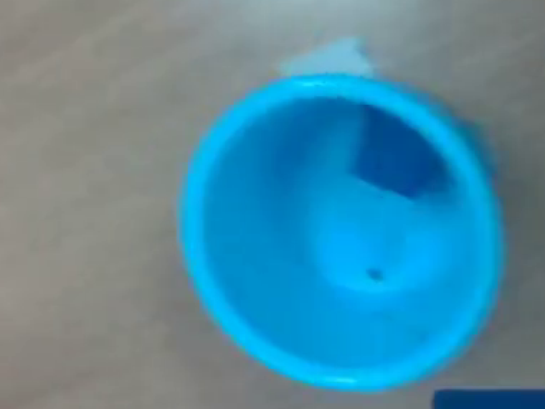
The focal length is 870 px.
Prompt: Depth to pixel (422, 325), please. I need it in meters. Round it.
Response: 0.29

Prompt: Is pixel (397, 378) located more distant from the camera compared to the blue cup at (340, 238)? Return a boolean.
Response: False

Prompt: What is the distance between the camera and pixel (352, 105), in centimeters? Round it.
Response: 32

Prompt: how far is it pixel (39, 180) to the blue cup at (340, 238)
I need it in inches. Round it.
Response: 5

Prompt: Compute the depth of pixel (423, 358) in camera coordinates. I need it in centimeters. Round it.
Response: 27

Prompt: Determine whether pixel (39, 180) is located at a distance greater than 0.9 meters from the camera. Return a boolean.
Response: False

